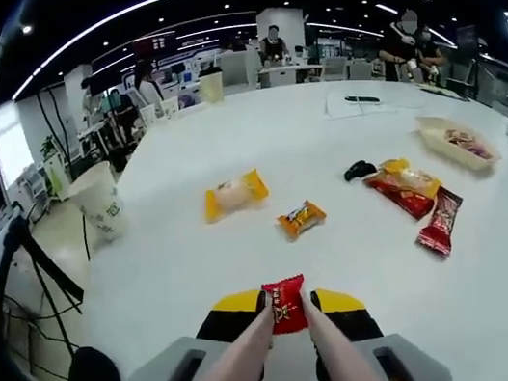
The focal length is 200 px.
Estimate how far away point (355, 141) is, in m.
0.329
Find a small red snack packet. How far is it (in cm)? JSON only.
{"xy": [289, 314], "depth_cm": 10.9}
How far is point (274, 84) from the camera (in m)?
2.494
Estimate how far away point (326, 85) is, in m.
0.864
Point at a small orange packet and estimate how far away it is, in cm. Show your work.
Position in the image: (304, 218)
Opposite edges: (284, 229), (317, 208)
Apparent size = √((317 − 284)² + (229 − 208)²) = 39 px
Physical size ≈ 3.8 cm
Depth = focal length × physical size / apparent size = 200 × 3.8 / 39 = 19.5 cm
